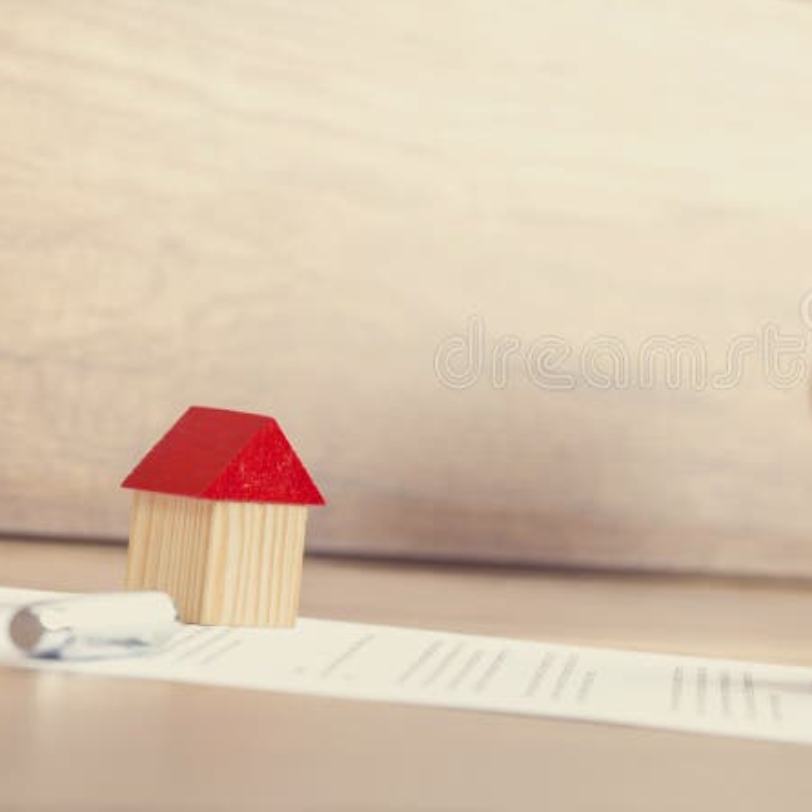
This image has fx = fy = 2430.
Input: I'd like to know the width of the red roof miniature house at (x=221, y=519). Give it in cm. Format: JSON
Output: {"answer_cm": 4.8}
